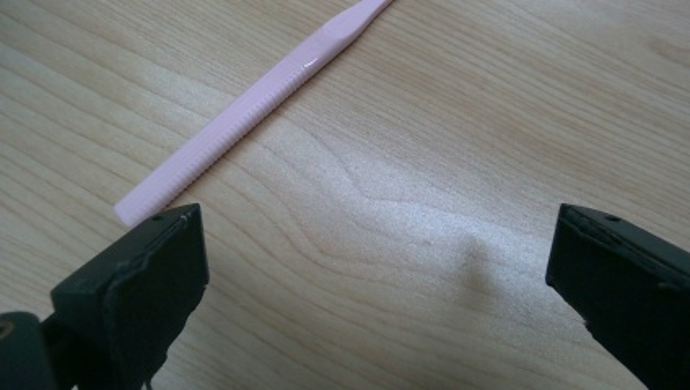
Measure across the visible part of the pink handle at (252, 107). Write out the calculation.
Physical size ~ 1.1 cm
Opposite edges: (242, 95), (262, 118)
Size in pixels = sqrt((262 - 242)**2 + (118 - 95)**2) = 30 px
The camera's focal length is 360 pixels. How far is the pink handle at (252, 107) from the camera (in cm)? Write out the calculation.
Distance from the camera = focal length * physical size / size in pixels = 360 * 1.1 / 30 = 13.2 cm
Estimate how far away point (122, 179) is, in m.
0.133
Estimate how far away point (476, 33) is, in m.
0.142
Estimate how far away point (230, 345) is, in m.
0.119
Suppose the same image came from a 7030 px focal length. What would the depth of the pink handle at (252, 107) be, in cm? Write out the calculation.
Distance from the camera = focal length * physical size / size in pixels = 7030 * 1.1 / 30 = 257.8 cm
